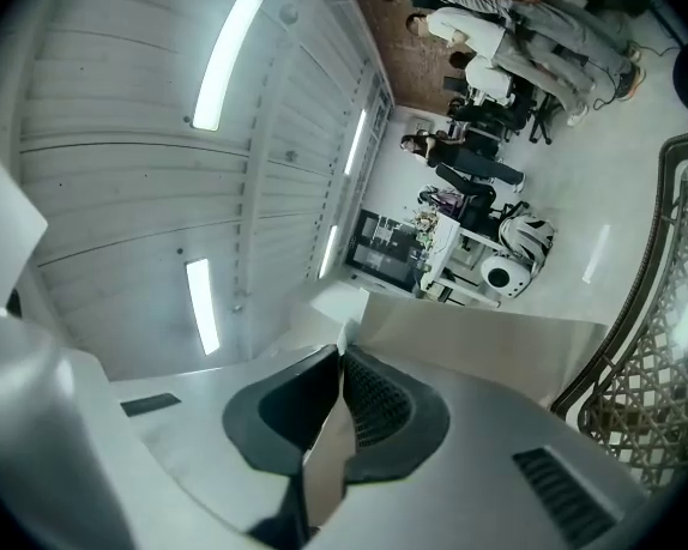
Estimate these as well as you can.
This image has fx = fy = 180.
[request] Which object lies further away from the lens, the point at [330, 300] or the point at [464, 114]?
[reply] point at [330, 300]
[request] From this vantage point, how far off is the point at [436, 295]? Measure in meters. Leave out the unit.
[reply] 2.19
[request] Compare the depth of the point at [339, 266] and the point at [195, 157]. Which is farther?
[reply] point at [339, 266]
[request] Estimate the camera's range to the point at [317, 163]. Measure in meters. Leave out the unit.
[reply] 2.82
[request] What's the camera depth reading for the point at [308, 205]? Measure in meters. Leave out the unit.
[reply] 3.25
